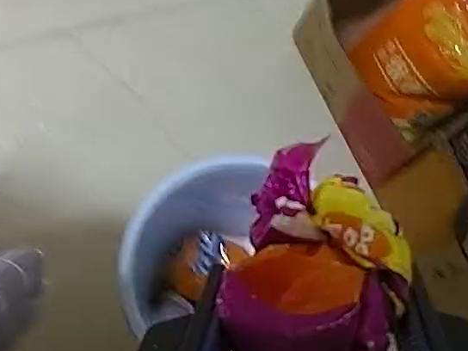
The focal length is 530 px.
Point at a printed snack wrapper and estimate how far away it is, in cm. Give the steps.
Position in the image: (305, 313)
Opposite edges: (220, 287), (388, 336)
Size in the image = √((388 - 220)² + (336 - 287)²) = 175 px
Physical size ≈ 3.5 cm
Depth = focal length × physical size / size in the image = 530 × 3.5 / 175 = 10.6 cm
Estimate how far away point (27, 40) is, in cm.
78.5
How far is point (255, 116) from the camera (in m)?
0.86
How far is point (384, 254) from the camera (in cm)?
10.8
